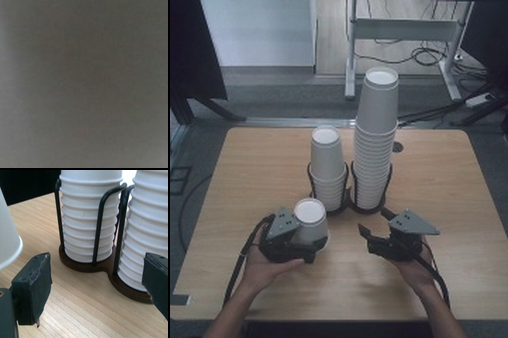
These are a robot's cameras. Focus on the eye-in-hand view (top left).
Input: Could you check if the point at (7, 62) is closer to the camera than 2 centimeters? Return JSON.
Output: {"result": false}
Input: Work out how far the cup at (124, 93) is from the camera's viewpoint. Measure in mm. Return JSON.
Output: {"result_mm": 45}
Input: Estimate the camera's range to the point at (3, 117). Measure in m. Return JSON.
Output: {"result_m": 0.048}
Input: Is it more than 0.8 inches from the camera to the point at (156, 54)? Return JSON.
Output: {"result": true}
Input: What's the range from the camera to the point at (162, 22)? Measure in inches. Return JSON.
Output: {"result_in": 1.6}
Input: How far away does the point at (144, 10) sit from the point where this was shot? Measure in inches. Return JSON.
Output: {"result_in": 1.6}
